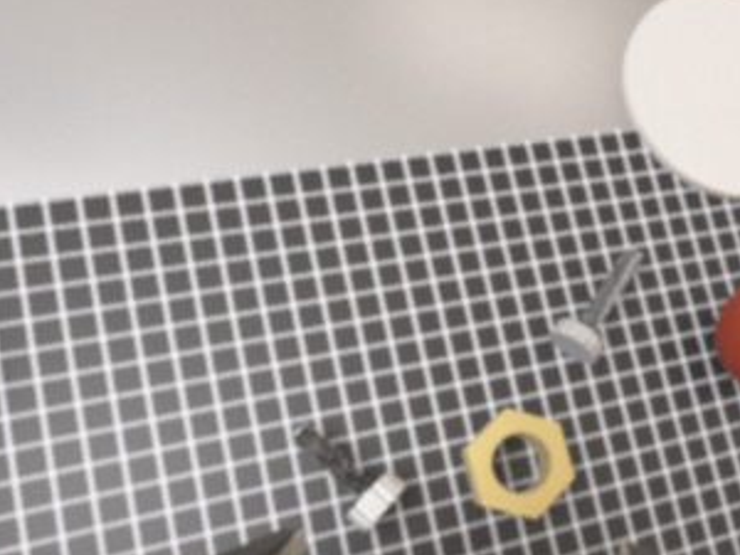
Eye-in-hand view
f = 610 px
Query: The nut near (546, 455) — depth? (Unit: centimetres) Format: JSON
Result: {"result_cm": 19.0}
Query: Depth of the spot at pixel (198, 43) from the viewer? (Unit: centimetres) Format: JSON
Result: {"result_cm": 25.6}
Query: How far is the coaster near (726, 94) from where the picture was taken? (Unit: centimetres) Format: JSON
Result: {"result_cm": 24.2}
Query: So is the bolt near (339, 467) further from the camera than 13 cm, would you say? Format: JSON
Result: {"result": true}
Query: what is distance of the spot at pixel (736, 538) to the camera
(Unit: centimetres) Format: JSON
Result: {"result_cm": 18.6}
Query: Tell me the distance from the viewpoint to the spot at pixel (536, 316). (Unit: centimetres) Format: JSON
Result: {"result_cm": 21.8}
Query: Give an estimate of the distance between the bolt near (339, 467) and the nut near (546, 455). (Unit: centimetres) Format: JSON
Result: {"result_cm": 6.7}
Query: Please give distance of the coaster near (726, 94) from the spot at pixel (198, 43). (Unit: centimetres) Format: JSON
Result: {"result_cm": 20.6}
